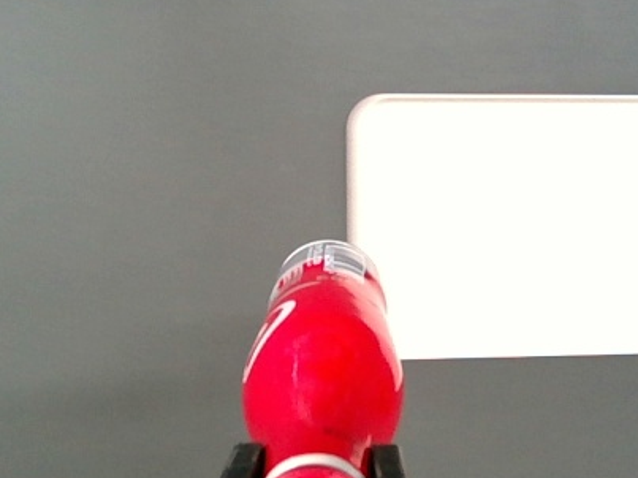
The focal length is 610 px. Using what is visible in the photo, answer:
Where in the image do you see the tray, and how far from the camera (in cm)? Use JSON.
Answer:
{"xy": [548, 227], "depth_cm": 61.2}

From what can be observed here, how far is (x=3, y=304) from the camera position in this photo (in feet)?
2.040

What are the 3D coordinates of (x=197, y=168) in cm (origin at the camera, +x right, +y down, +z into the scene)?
(-11.8, -6.8, 60.6)

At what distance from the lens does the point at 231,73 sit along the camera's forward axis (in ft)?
1.953

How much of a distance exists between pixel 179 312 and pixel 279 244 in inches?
4.85

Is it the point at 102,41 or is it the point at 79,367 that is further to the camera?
the point at 79,367

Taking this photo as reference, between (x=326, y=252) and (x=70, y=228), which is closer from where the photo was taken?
(x=326, y=252)

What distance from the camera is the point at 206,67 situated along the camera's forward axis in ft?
1.951

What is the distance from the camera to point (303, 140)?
0.603 m

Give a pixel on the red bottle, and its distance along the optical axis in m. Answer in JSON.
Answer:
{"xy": [322, 363], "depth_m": 0.165}

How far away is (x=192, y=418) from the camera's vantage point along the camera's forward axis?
637 mm

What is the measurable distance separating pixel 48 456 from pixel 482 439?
1.511ft

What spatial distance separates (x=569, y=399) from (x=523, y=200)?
223mm

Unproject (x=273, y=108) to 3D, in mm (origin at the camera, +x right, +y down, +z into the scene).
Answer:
(-44, -126, 599)

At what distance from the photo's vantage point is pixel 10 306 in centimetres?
62.2

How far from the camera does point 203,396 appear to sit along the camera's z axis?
2.082ft

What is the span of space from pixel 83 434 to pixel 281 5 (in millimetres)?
478

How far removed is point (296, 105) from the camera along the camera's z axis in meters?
0.599
